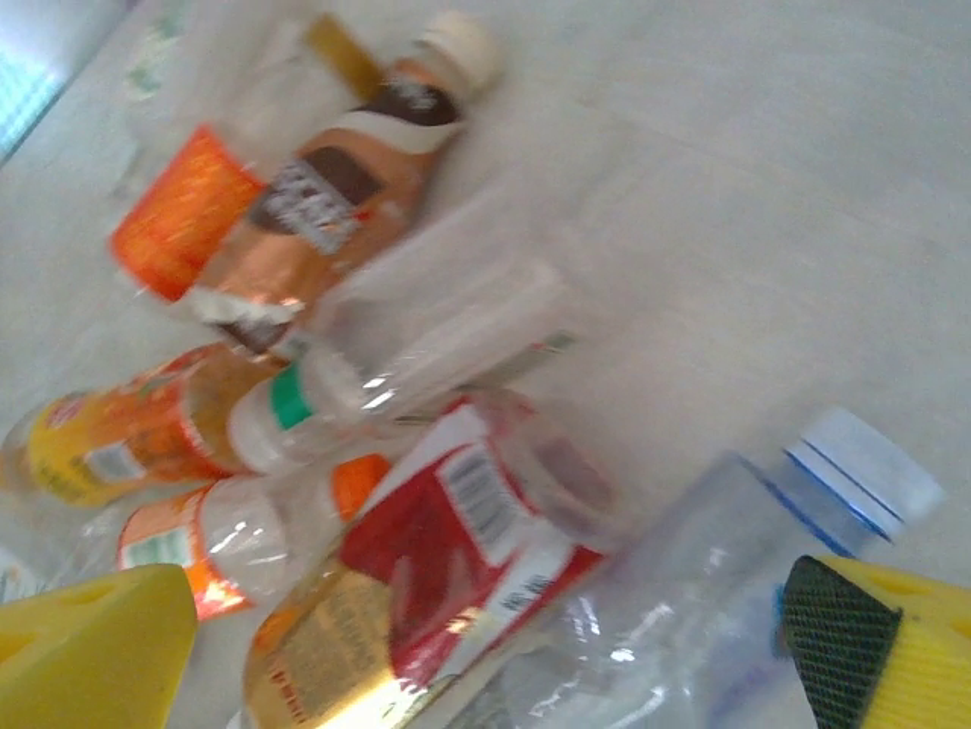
Prompt: Is the white cap at column 452, row 34 on the left or right of the gripper as seen in the photo? Use a full sentence.
Response: Relative to my fingers, the white cap at column 452, row 34 is on my left.

Prompt: From this vantage point, how far off is the white cap at column 452, row 34? Give it in mm. Use a full sentence.
Response: The camera sees the white cap at column 452, row 34 at a depth of 237 mm.

